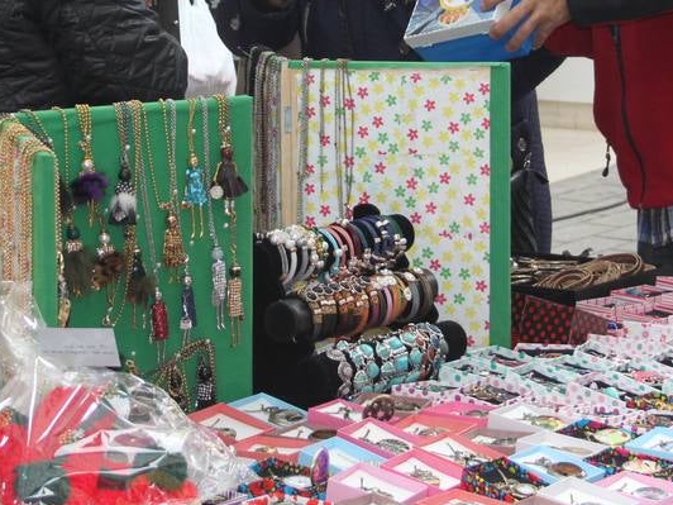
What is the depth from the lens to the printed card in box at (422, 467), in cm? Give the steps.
Opposite edges: (393, 457), (461, 484)
True span across the view ≈ 8.9 cm
Span in the image = √((461 − 393)² + (484 − 457)²) = 73 px
Focal length ≈ 1810 px
Distance = focal length × true span / span in the image = 1810 × 8.9 / 73 = 220.7 cm
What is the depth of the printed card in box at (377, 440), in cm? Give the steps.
Opposite edges: (338, 430), (415, 448)
True span across the view ≈ 10.2 cm
Span in the image = √((415 − 338)² + (448 − 430)²) = 79 px
Distance = focal length × true span / span in the image = 1810 × 10.2 / 79 = 233.7 cm
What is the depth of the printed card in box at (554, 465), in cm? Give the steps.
Opposite edges: (511, 455), (599, 480)
True span across the view ≈ 11.3 cm
Span in the image = √((599 − 511)² + (480 − 455)²) = 91 px
Distance = focal length × true span / span in the image = 1810 × 11.3 / 91 = 224.8 cm
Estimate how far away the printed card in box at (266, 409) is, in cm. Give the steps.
Opposite edges: (225, 404), (306, 416)
True span across the view ≈ 11.2 cm
Span in the image = √((306 − 225)² + (416 − 404)²) = 82 px
Distance = focal length × true span / span in the image = 1810 × 11.2 / 82 = 247.2 cm
